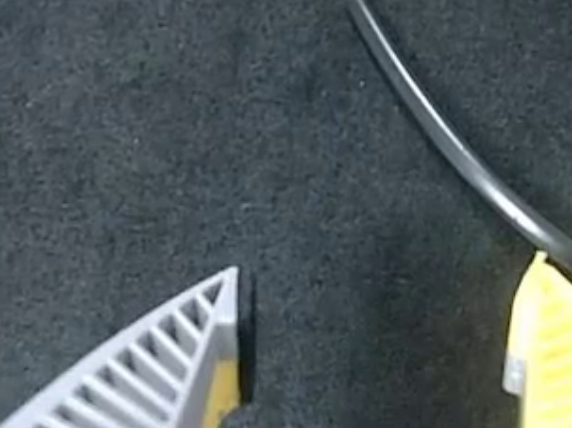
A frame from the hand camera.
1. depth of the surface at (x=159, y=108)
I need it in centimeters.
16.7
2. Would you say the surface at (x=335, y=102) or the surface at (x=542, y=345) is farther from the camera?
surface at (x=335, y=102)
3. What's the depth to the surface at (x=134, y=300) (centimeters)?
16.2
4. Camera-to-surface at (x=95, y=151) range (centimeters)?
16.7
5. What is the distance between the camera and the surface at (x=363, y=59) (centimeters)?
16.3
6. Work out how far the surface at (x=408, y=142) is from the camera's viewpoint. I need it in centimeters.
16.0
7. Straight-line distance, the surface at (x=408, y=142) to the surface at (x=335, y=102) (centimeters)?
1.6
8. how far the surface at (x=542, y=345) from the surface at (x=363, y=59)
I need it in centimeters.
7.0
